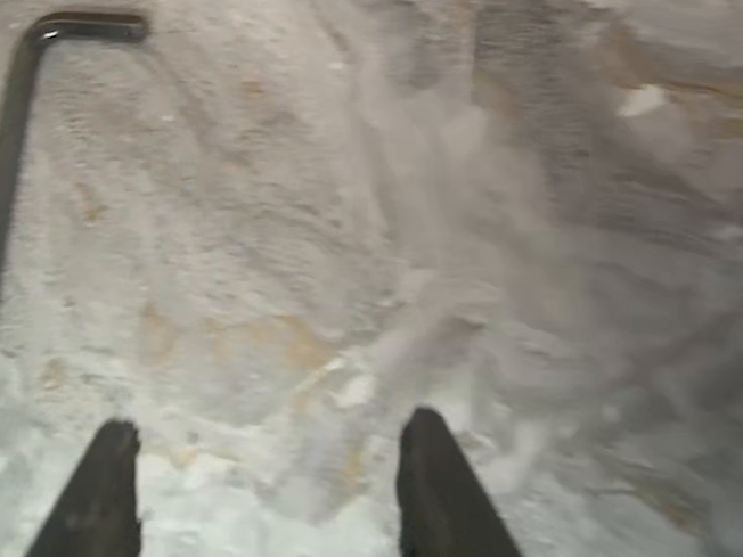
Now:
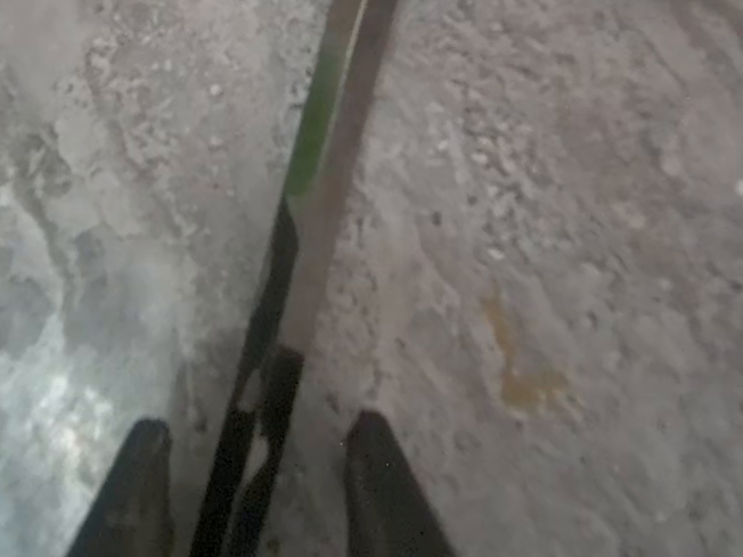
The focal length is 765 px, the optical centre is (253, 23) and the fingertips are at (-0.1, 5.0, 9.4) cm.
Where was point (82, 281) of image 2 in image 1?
out of view
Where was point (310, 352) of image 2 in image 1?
[13, 220]
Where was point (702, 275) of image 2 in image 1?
[154, 154]
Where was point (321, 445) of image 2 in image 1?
[19, 256]
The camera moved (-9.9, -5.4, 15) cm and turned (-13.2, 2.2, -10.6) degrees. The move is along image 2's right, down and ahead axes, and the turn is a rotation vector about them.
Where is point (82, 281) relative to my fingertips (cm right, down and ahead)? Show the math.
In image 1: out of view, so can't triangulate
Depth ≈ 10.5 cm
Right of the camera ≈ -2.3 cm
Down from the camera ≈ 3.3 cm
From the fingertips = (right, down, depth) - fingertips = (-2.3, 3.3, 10.5) - (-0.1, 5.0, 9.4) = (-2.2, -1.7, 1.1) cm
Between the fingers? no
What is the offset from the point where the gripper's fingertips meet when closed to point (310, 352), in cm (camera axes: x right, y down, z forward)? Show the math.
In image 1: (13, 220)
Lens distortion: small
Without the rotation = (13, 220) rotated by (13.2, -2.2, 10.6) degrees = (-29, -7)
Parallax in y = -7 - 352 = -359 px
Pixels from centre = -7 - 23 = -30 px
Depth = (focal length · move down - pixels from centre · move ahead) / parallax = (765 · (-5.4) - (-30) · 15) / (-359) = (-4131 - (-450)) / (-359) = -3681 / (-359) = 10.3 cm
Right of the camera ≈ 0.8 cm
Down from the camera ≈ 4.2 cm
From the fingertips = (right, down, depth) - fingertips = (0.8, 4.2, 10.3) - (-0.1, 5.0, 9.4) = (0.9, -0.8, 0.9) cm
Between the fingers? maybe
